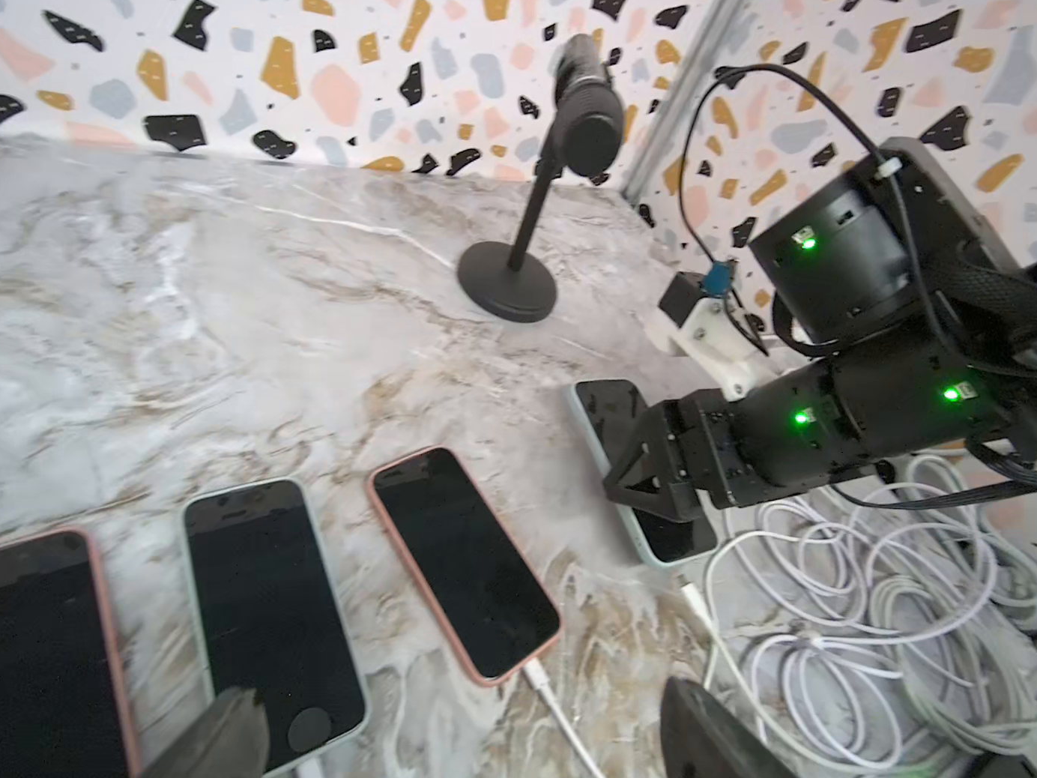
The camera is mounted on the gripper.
Estimate the actual length of the pink phone at (464,562). Roughly is fine.
close to 6 inches

Jaw opening for the pink phone at (464,562)? Roughly is fine.
Just about 3 inches.

Determine whether the pink-cased phone at (17,698) or the pink phone at (464,562) is closer to the camera.
The pink-cased phone, by the look of it.

